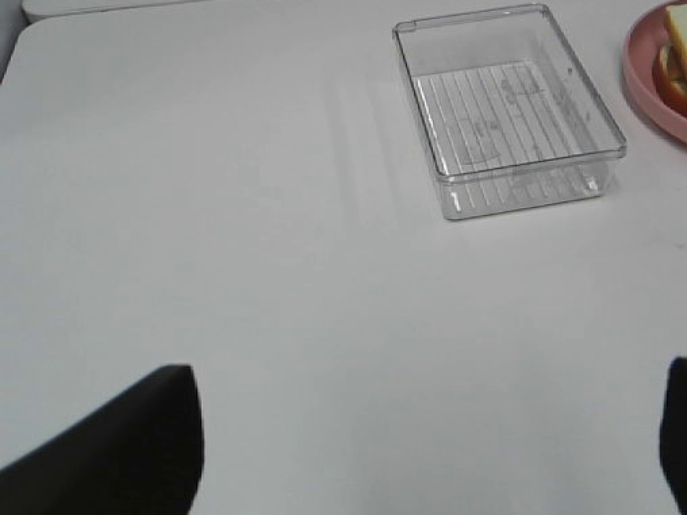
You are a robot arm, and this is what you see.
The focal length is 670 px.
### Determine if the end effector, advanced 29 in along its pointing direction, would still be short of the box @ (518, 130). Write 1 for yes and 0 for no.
0

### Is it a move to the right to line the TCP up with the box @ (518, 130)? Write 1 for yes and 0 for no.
1

